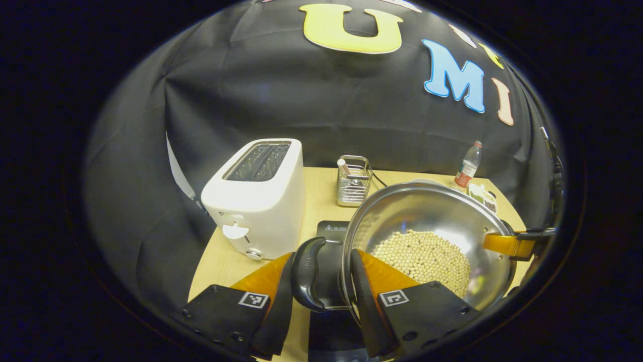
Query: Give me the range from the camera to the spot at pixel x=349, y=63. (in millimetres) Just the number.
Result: 328
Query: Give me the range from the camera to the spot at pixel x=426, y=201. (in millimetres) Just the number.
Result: 220
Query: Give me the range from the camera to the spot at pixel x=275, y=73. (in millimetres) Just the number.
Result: 344
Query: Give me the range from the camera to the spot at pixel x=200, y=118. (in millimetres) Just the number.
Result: 405
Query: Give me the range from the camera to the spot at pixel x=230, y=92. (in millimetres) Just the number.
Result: 366
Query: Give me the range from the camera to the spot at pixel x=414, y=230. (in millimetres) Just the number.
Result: 222
